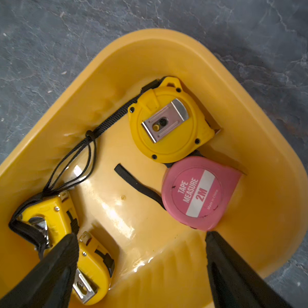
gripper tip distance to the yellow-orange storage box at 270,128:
9.5 cm
